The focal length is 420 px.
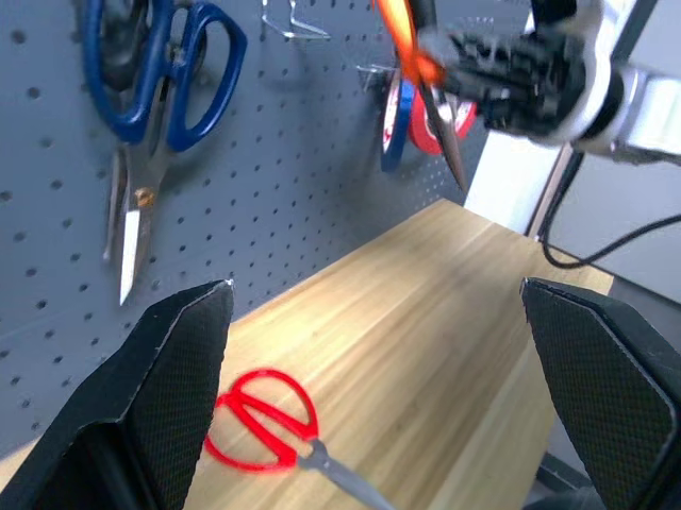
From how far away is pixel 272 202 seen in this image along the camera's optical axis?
14.61 inches

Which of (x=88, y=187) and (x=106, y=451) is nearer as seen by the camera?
(x=106, y=451)

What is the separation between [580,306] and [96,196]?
253 millimetres

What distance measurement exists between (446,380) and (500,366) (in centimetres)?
6.9

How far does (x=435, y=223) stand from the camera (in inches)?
25.52

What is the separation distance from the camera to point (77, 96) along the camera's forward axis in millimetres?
211

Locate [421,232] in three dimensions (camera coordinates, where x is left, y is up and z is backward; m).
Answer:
(-0.123, 0.042, -0.618)

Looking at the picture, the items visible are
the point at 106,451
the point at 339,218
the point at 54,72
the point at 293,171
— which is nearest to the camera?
the point at 106,451

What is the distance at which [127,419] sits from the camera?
0.058 meters

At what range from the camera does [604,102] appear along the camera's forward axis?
0.261 metres

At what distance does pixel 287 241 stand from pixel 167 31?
240 mm

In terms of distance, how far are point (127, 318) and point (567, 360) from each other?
29.9cm

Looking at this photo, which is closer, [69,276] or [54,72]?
[54,72]

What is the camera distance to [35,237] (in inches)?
8.95

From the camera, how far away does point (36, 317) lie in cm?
25.1

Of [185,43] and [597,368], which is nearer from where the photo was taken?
[597,368]

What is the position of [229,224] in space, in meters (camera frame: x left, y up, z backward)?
(0.089, 0.030, -0.342)

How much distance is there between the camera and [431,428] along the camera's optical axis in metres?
0.355

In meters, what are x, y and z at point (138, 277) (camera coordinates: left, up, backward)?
(0.141, -0.012, -0.296)

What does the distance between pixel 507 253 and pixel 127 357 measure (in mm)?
614

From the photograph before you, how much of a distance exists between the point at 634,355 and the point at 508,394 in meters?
0.369

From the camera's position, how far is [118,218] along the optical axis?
0.772 feet

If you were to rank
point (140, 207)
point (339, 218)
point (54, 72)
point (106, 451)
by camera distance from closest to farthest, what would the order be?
point (106, 451), point (54, 72), point (140, 207), point (339, 218)
